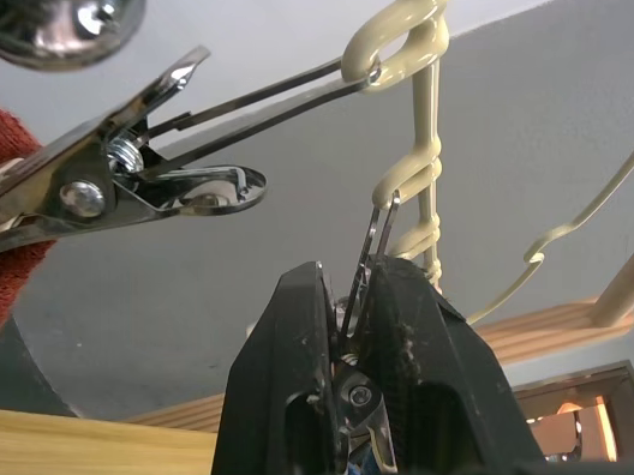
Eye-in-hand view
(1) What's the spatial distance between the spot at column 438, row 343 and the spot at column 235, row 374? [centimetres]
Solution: 3.0 cm
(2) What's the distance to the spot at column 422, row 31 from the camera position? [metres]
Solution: 0.085 m
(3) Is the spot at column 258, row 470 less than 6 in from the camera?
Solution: yep
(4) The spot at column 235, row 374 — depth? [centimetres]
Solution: 6.9 cm
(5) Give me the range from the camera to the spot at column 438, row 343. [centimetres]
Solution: 6.8 cm
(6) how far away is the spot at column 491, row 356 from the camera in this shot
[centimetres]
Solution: 7.0 cm
